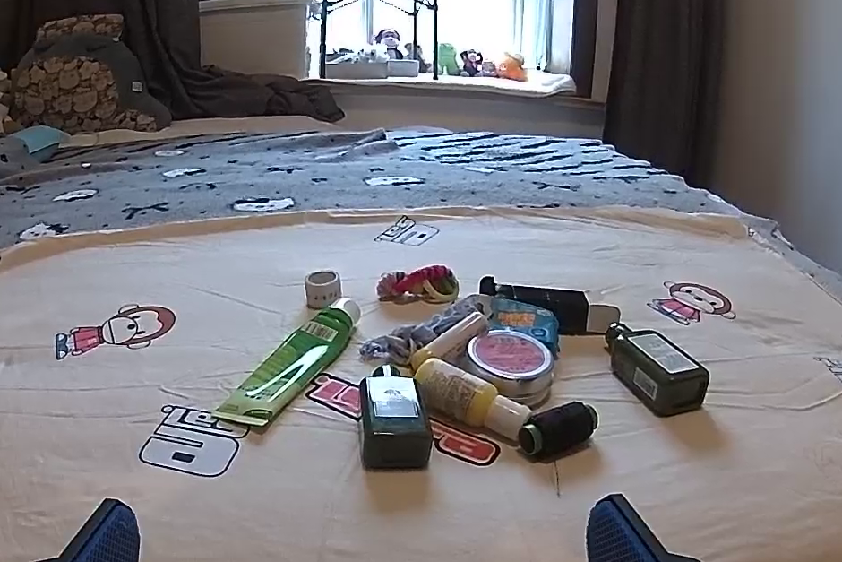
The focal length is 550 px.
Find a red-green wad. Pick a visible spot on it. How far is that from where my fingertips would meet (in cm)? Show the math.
Where the fingertips would meet: at (365, 492), depth ≈ 13.1 cm
Red-green wad: at (418, 285), depth ≈ 51.4 cm
Ahead = object depth - fingertip depth = 51.4 - 13.1 = 38.3 cm
Right of the fingertips ≈ 4.9 cm
Down from the fingertips ≈ -9.3 cm
Straight-line distance = √(ahead² + right² + down²) = √(38.3² + 4.9² + (-9.3)²) = 39.7 cm
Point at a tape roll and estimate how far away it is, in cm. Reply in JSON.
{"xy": [323, 288], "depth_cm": 50.4}
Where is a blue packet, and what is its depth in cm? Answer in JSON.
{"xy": [525, 315], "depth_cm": 44.6}
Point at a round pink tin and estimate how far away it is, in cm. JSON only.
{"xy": [511, 360], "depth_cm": 38.6}
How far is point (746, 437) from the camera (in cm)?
33.1
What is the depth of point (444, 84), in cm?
169.3
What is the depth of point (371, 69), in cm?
180.2
